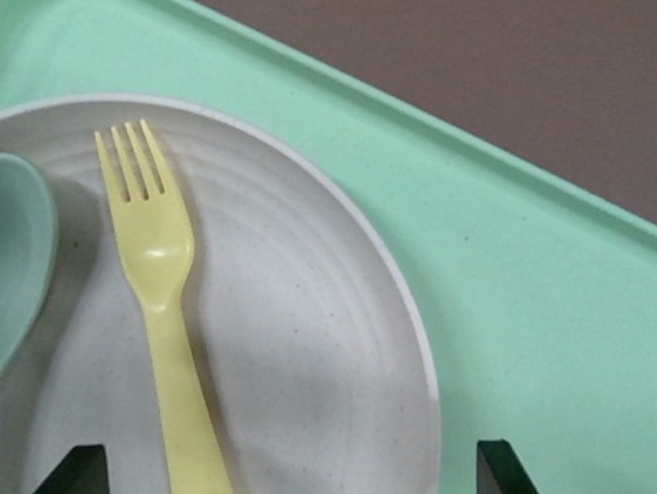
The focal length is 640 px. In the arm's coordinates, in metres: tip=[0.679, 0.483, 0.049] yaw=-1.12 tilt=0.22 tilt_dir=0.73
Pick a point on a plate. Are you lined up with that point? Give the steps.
Plate: pixel (307, 337)
Going straight down, the gripper lands at: (308, 423)
Gap right in the image ≈ 0.000 m
Gap up in the image ≈ 0.028 m
Image right, in the arm's axes = (cos(yaw), sin(yaw)) = (cos(-1.12), sin(-1.12)) = (0.436, -0.900)
Image up, in the arm's axes = (-sin(yaw), cos(yaw)) = (0.900, 0.436)
Move = gap right × image right + gap up × image up = 0.000 × (0.436, -0.900) + 0.028 × (0.900, 0.436) = (0.025, 0.012) m
Target = tip + move = (0.679, 0.483) + (0.025, 0.012) = (0.704, 0.495) m
Length of the move = √(0.025² + 0.012²) = 0.028 m
Lined up (within 0.02 m)? 0.028 ≥ 0.02, so no
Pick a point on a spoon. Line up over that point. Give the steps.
Spoon: pixel (4, 212)
Going straight down, the gripper lands at: (308, 423)
Gap right in the image ≈ -0.087 m
Gap up in the image ≈ 0.068 m
Image right, in the arm's axes = (cos(yaw), sin(yaw)) = (cos(-1.12), sin(-1.12)) = (0.436, -0.900)
Image up, in the arm's axes = (-sin(yaw), cos(yaw)) = (0.900, 0.436)
Move = gap right × image right + gap up × image up = -0.087 × (0.436, -0.900) + 0.068 × (0.900, 0.436) = (0.023, 0.108) m
Target = tip + move = (0.679, 0.483) + (0.023, 0.108) = (0.702, 0.591) m
Length of the move = √(0.023² + 0.108²) = 0.110 m
Lined up before moving (within 0.02 m)? 0.110 ≥ 0.02, so no
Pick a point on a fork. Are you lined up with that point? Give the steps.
Fork: pixel (151, 213)
Going straight down, the gripper lands at: (308, 423)
Gap right in the image ≈ -0.046 m
Gap up in the image ≈ 0.067 m
Image right, in the arm's axes = (cos(yaw), sin(yaw)) = (cos(-1.12), sin(-1.12)) = (0.436, -0.900)
Image up, in the arm's axes = (-sin(yaw), cos(yaw)) = (0.900, 0.436)
Move = gap right × image right + gap up × image up = -0.046 × (0.436, -0.900) + 0.067 × (0.900, 0.436) = (0.040, 0.071) m
Target = tip + move = (0.679, 0.483) + (0.040, 0.071) = (0.719, 0.554) m
Length of the move = √(0.040² + 0.071²) = 0.081 m
Lined up (within 0.02 m)? 0.081 ≥ 0.02, so no
